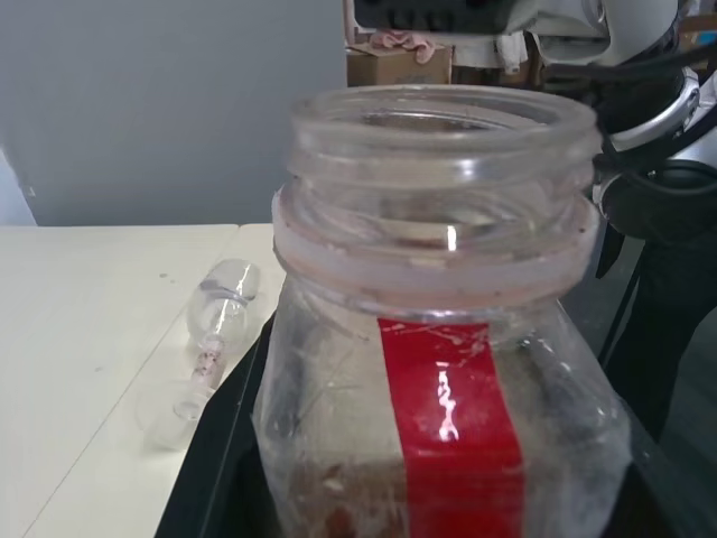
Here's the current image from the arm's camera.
Of the point at 33,173 and the point at 594,46, nearest the camera position is the point at 594,46.
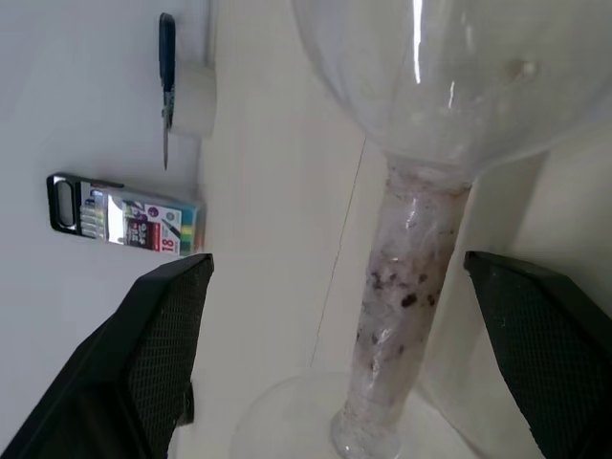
Of the point at 109,222 and the point at 155,377, nearest the camera position is the point at 155,377.
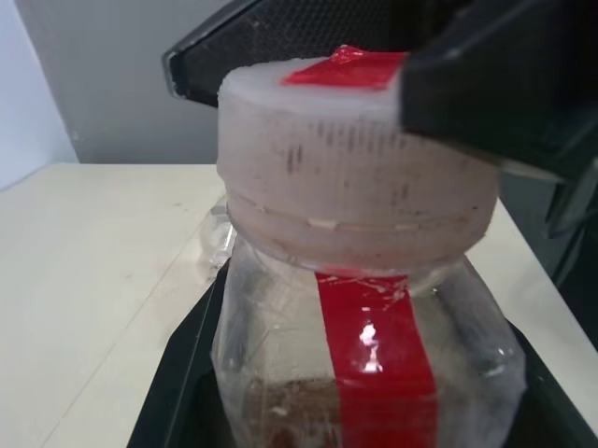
Of the point at 324,168 and the point at 156,268, nearest the camera position is the point at 324,168.
